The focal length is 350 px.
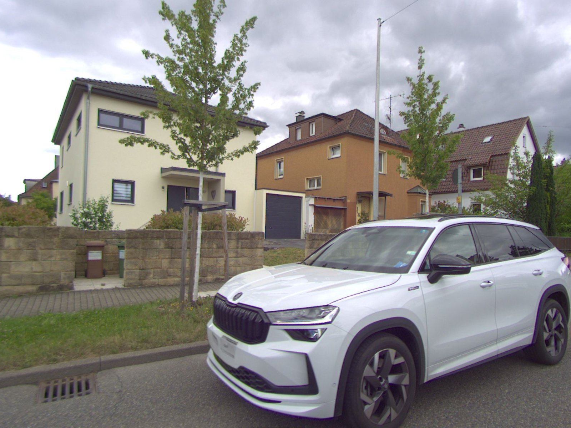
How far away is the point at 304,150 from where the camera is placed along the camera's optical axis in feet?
80.7

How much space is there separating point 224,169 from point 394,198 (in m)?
12.6

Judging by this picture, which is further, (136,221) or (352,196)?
(352,196)

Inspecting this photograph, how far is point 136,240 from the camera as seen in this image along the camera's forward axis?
314 inches

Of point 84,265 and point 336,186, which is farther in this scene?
point 336,186

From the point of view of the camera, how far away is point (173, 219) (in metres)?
8.86

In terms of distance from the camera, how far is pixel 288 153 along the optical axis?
25.9 meters

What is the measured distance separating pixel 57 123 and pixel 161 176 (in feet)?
29.3

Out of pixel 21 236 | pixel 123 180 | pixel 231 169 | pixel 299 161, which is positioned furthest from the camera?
pixel 299 161

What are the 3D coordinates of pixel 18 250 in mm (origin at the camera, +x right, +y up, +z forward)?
(-5305, -698, 6811)

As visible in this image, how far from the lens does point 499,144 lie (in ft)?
92.9

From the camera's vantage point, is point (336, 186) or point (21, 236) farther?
point (336, 186)

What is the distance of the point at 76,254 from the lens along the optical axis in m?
9.01

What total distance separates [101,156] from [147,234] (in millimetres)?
8681

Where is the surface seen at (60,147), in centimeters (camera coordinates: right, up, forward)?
(-1472, 415, 2248)

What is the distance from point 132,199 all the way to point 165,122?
11111mm

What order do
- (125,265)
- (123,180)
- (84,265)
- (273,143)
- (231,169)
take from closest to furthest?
(125,265), (84,265), (123,180), (231,169), (273,143)

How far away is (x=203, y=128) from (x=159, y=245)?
3663mm

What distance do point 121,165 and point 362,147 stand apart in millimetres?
14428

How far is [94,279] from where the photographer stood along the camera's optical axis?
27.3 ft

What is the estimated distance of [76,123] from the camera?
16405 mm

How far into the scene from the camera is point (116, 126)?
15.3 metres

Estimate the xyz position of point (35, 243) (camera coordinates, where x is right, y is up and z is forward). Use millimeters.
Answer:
(-5080, -571, 6970)
